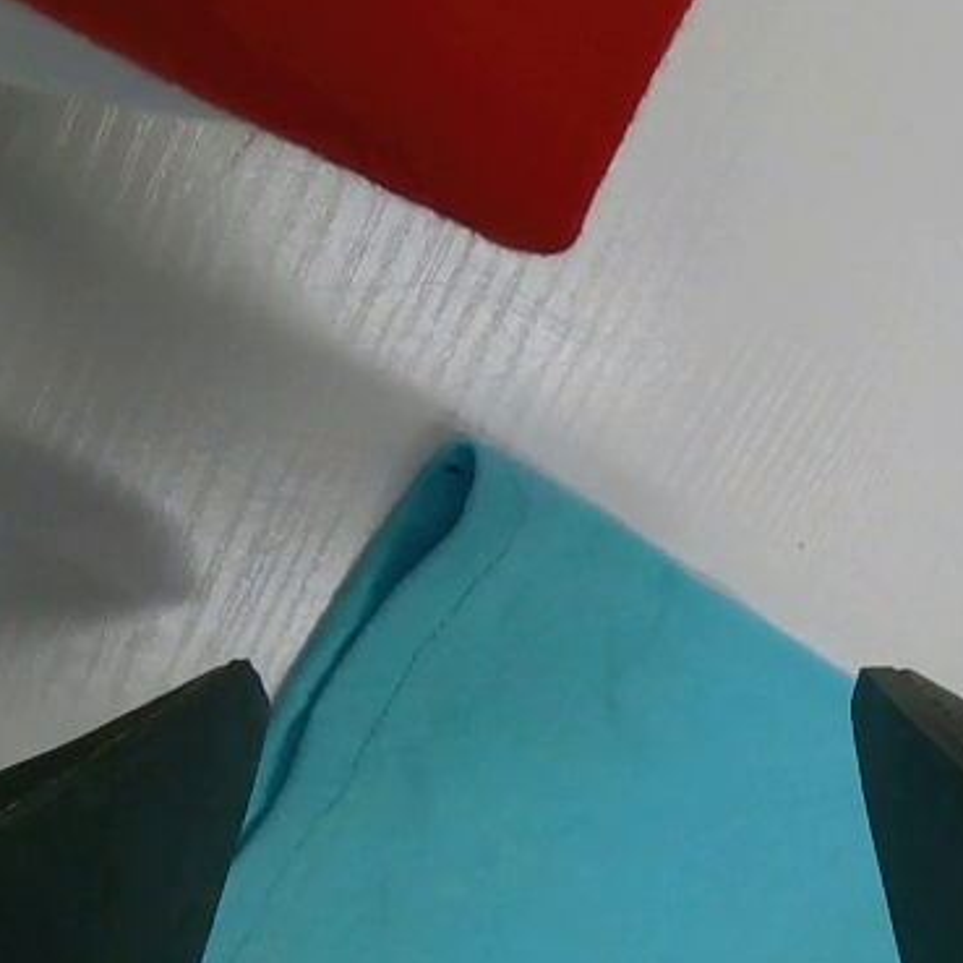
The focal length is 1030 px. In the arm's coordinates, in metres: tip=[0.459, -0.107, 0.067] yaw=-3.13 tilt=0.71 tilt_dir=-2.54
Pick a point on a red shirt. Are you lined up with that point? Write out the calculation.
Red shirt: at (418, 58)
Where the gripper would land if lowered vertically: (426, 574)
Gap right in the image ~ -0.029 m
Gap up in the image ~ 0.085 m
Image right, in the arm's axes = (cos(yaw), sin(yaw)) = (cos(-3.13), sin(-3.13)) = (-1.000, -0.012)
Image up, in the arm's axes = (-sin(yaw), cos(yaw)) = (0.012, -1.000)
Move = gap right * image right + gap up * image up = -0.029 * (-1.000, -0.012) + 0.085 * (0.012, -1.000) = (0.030, -0.085) m
Goal = tip + move = (0.459, -0.107) + (0.030, -0.085) = (0.489, -0.192) m
Length of the move = sqrt(0.030**2 + (-0.085)**2) = 0.090 m
Lined up (within 0.02 m)? 0.090 >= 0.02, so no
